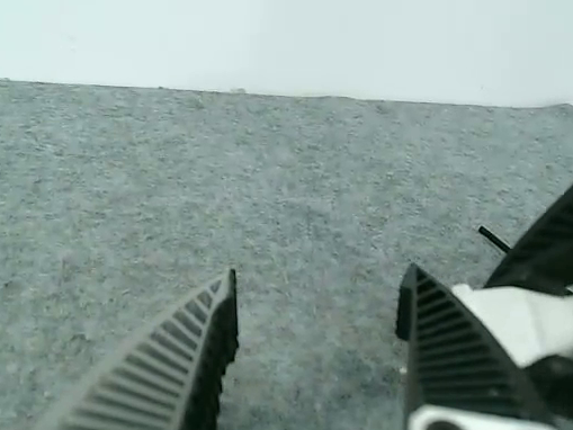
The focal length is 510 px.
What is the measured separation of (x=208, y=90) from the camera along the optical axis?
48.0 cm

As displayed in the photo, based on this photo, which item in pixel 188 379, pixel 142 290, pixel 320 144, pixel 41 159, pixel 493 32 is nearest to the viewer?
pixel 188 379

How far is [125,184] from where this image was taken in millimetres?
342

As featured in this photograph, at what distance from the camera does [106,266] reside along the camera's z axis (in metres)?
0.284

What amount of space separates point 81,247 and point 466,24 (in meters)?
0.457

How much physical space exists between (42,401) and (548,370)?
0.198 meters

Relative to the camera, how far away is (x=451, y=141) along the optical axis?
512 mm

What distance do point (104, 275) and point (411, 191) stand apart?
0.252m

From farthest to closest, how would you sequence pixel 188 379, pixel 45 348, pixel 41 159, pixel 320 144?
pixel 320 144 → pixel 41 159 → pixel 45 348 → pixel 188 379

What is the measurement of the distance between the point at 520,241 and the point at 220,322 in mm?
73

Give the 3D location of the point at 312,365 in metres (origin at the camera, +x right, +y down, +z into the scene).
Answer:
(0.013, 0.077, 0.264)

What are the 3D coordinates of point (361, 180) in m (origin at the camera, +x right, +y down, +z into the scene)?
(0.062, -0.028, 0.415)

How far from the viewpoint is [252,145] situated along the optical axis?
1.368 feet

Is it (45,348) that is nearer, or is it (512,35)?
(45,348)

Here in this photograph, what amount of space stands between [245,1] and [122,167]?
191mm

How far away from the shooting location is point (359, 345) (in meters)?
0.281

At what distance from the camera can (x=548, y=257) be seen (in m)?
0.117

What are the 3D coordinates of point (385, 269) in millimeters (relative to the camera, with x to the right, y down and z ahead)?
(65, 36, 336)

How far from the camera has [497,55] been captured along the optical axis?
58.4 cm

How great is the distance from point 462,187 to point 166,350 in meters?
0.394

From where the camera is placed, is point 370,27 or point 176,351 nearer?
point 176,351

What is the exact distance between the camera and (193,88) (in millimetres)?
473
